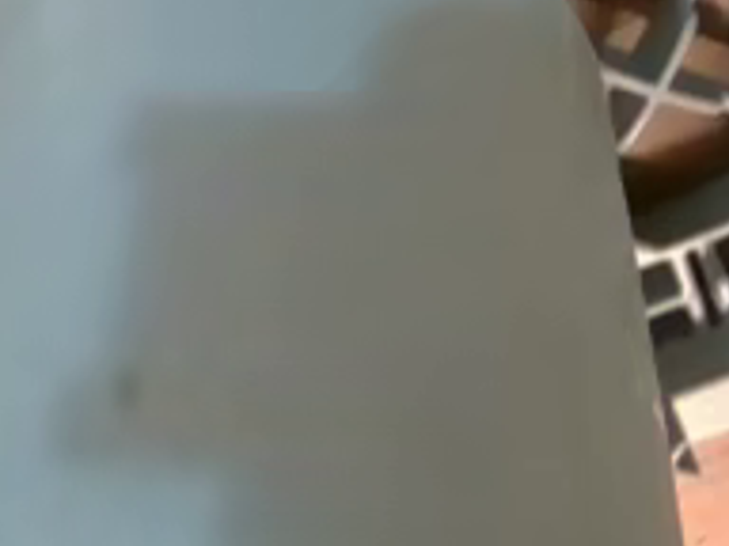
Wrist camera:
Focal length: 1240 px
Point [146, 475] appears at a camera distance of 7.7 cm.
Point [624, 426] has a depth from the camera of 9.3 cm.
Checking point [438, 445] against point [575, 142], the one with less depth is point [438, 445].
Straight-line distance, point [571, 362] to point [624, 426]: 0.7 cm.
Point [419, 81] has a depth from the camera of 9.3 cm.
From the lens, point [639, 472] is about 9.3 cm away.
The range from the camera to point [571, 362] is 9.0 cm.
